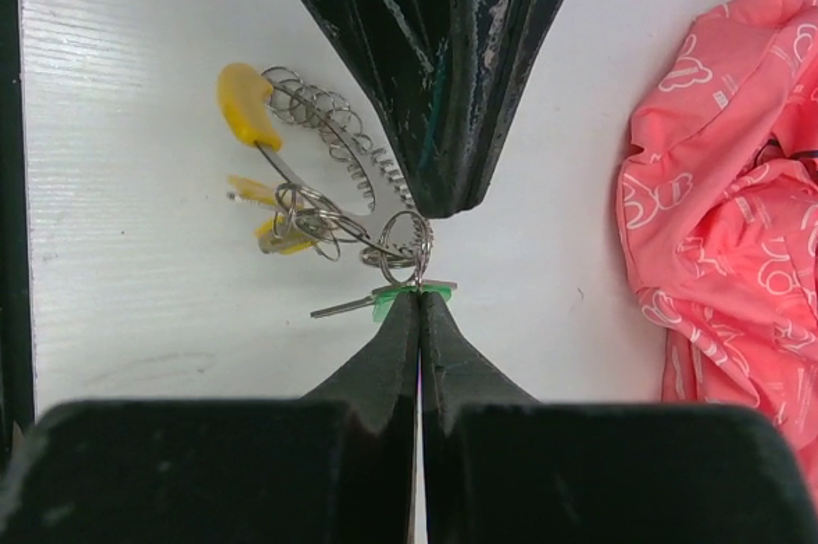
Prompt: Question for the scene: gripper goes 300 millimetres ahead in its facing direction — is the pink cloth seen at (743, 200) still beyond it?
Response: No

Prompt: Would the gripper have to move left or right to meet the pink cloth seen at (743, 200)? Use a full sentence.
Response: With the gripper as reference, the pink cloth seen at (743, 200) sits to the right.

